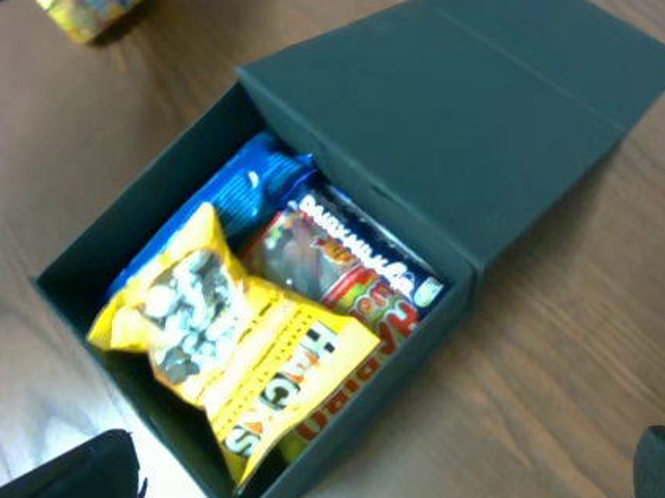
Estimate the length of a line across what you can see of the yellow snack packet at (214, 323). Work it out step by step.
Real size ≈ 13.6 cm
Opposite edges: (149, 260), (308, 414)
Apparent size = √((308 - 149)² + (414 - 260)²) = 221 px
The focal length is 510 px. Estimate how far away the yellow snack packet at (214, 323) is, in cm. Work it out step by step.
Distance from the camera = focal length · real size / apparent size = 510 · 13.6 / 221 = 31.4 cm
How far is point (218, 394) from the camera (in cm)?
29.5
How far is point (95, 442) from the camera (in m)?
0.09
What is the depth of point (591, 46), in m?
0.38
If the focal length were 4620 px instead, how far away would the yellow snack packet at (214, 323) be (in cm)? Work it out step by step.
Distance from the camera = focal length · real size / apparent size = 4620 · 13.6 / 221 = 284.3 cm
